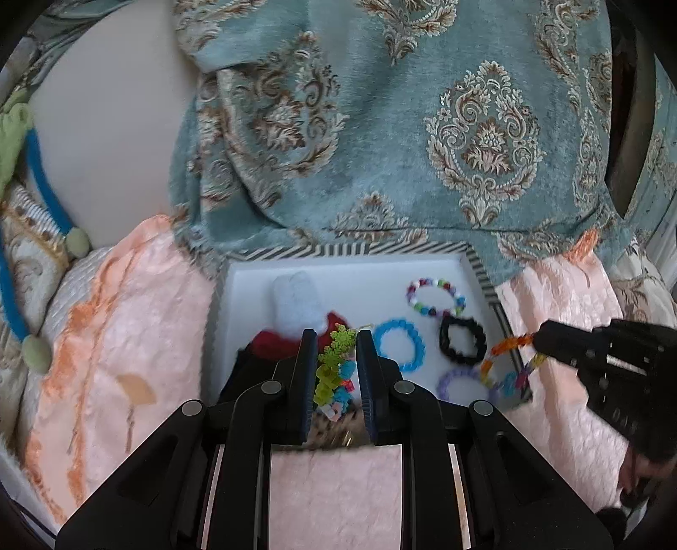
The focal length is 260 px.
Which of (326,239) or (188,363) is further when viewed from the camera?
(326,239)

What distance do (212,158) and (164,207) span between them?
204mm

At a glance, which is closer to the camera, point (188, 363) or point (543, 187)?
point (188, 363)

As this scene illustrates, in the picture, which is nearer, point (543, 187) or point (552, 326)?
point (552, 326)

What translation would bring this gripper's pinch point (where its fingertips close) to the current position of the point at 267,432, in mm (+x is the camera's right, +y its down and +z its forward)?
(-18, 7, -70)

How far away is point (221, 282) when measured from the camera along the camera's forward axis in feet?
0.940

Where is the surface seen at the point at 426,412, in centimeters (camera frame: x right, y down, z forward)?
(2.5, 3.8, 6.3)

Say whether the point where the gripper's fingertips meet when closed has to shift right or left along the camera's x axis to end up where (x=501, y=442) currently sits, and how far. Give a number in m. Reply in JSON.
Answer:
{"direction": "right", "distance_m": 0.045}

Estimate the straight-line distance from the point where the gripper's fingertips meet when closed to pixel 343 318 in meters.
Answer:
0.157

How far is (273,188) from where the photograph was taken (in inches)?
12.98

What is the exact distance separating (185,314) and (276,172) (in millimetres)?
224

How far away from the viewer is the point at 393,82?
10.28 inches

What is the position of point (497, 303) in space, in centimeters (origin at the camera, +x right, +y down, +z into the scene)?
(19.5, 3.2, 26.9)

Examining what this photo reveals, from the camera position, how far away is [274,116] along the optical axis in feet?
0.961

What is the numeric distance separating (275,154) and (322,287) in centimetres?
18.9

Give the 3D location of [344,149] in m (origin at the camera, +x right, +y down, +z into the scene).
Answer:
(0.012, -0.162, 0.305)

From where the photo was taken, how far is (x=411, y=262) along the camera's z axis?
34.1 centimetres

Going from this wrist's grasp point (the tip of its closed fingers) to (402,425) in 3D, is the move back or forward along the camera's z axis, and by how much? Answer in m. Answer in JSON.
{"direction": "back", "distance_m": 0.067}

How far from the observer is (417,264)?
34.0cm

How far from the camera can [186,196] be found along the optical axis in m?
0.304

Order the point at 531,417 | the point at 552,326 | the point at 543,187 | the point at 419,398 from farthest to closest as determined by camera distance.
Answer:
the point at 543,187, the point at 531,417, the point at 552,326, the point at 419,398

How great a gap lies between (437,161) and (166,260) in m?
0.422

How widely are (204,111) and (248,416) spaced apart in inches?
13.19

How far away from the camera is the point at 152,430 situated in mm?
196

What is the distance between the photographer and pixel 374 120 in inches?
11.36

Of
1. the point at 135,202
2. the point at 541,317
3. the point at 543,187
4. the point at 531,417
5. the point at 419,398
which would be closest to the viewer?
the point at 419,398

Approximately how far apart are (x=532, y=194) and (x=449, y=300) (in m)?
0.249
